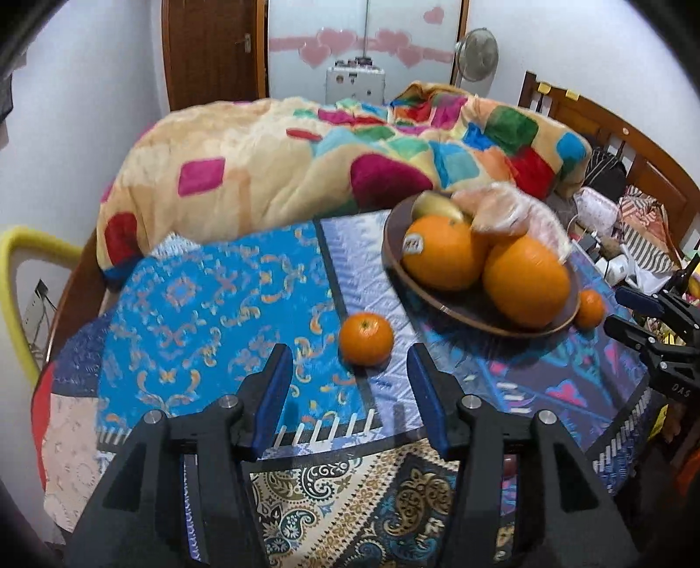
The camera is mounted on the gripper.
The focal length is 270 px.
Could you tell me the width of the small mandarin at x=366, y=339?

Maybe 3.3 cm.

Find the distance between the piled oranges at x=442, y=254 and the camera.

It's 16.5 cm away.

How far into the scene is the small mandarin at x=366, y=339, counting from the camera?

Roughly 15.0 cm from the viewpoint.

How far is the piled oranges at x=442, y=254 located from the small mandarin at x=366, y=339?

Estimated: 7.2 cm.

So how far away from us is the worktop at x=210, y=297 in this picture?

Approximately 19.4 cm.

